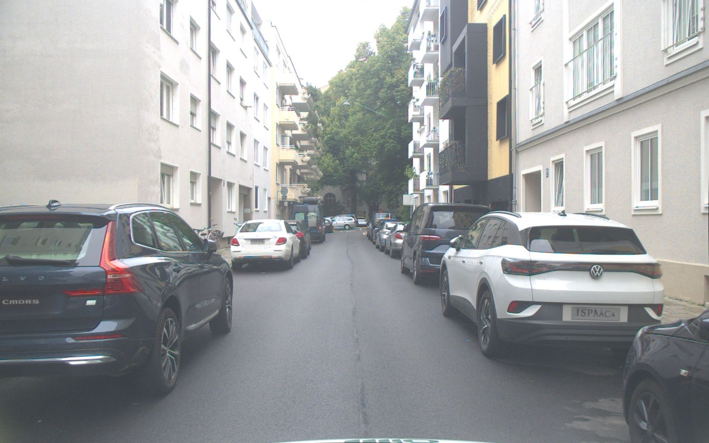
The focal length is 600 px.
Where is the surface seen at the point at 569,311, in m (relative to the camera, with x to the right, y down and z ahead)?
(2.11, 0.90, 6.01)

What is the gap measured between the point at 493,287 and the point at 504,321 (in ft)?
1.73

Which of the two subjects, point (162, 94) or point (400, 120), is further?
point (400, 120)

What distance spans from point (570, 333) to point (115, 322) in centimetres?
419

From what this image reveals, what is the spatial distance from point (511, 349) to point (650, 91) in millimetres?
7252

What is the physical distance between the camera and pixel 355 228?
2926 inches

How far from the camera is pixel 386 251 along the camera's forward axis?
27905 mm

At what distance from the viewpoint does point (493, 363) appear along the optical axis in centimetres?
617

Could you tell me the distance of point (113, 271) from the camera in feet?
15.0

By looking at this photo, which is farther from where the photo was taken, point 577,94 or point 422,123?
point 422,123

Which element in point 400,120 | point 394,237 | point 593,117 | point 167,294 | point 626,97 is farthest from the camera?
point 400,120

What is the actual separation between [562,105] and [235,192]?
1915 centimetres

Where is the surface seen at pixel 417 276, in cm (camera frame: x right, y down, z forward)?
(137, 135, 1441)

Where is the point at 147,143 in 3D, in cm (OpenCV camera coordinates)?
(-644, -216, 1806)

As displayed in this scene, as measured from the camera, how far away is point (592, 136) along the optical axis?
46.7 ft

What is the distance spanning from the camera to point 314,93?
5514 centimetres

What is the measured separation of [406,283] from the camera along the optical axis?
568 inches

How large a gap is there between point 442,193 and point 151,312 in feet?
105

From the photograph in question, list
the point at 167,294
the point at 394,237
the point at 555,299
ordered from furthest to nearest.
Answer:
the point at 394,237
the point at 555,299
the point at 167,294

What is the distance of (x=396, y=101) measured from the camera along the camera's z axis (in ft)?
188

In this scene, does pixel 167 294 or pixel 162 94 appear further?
pixel 162 94

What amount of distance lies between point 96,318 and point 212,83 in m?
22.9

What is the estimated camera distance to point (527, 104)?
63.3ft
